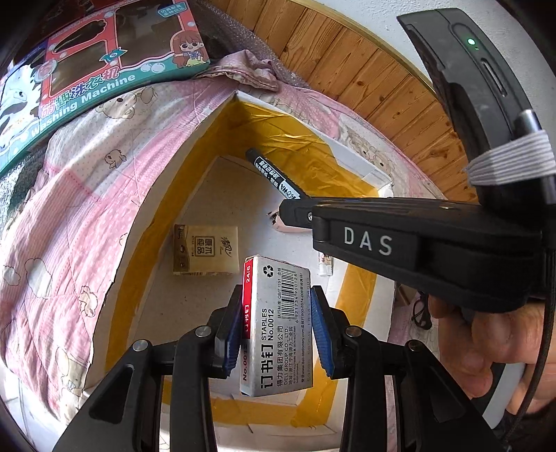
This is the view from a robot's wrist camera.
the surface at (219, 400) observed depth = 177 millimeters
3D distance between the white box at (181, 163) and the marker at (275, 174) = 85 millimeters
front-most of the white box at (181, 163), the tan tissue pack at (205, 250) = The white box
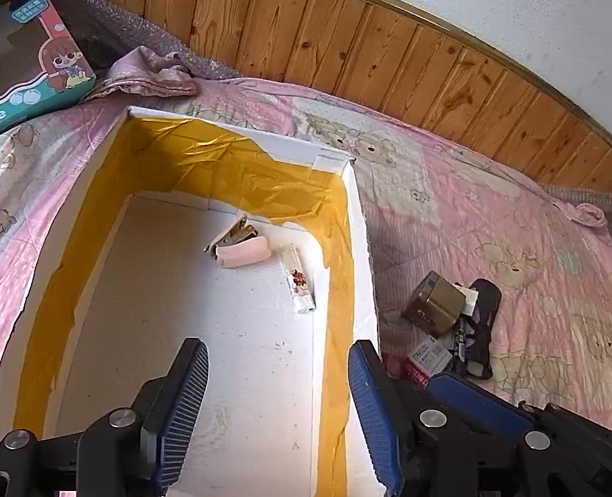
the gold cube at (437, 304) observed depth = 374 millimeters
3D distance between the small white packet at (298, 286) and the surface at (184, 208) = 154 millimeters
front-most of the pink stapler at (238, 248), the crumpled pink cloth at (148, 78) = The pink stapler
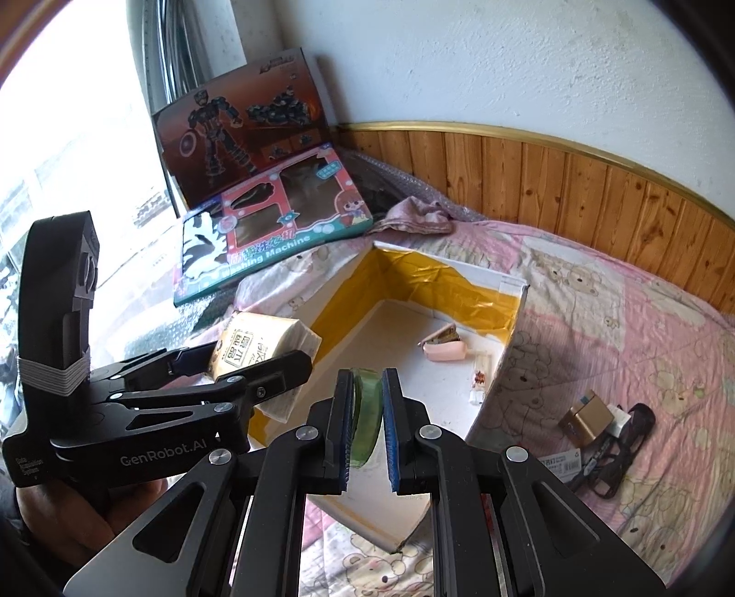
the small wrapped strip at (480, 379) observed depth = 336 millimeters
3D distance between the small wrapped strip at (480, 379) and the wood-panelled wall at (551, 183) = 432 millimeters
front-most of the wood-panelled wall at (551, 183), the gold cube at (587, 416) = The gold cube
